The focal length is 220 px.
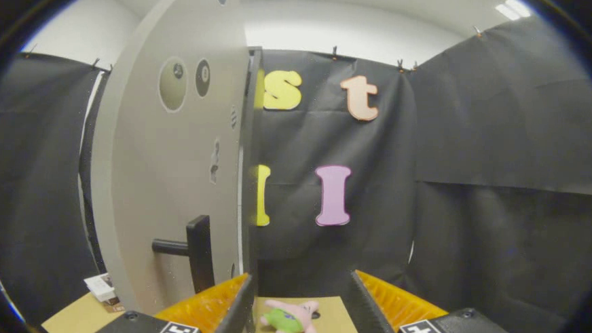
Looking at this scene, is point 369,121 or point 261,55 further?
point 369,121

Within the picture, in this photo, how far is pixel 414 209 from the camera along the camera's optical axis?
0.936 metres

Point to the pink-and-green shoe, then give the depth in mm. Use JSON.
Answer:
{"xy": [294, 320], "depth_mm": 550}

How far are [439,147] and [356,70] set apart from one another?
60.2 cm

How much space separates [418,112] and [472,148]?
38.5cm

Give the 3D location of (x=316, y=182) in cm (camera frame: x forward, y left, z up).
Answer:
(97.2, -8.9, -7.9)

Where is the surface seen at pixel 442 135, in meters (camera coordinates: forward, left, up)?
(0.788, -0.637, 0.174)

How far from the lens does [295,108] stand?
0.980 m

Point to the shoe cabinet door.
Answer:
(171, 168)

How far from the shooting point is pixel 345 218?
96.2 centimetres

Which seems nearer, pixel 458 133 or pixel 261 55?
pixel 261 55

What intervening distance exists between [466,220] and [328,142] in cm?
71.3

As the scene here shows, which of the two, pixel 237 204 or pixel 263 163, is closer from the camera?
pixel 237 204

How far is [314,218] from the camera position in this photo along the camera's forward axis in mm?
962

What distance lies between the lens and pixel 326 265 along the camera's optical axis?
95.4cm

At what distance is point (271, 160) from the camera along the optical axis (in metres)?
0.969

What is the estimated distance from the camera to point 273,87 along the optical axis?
97.0 centimetres

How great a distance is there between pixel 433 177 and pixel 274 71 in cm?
92.8

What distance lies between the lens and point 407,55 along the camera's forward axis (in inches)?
40.47
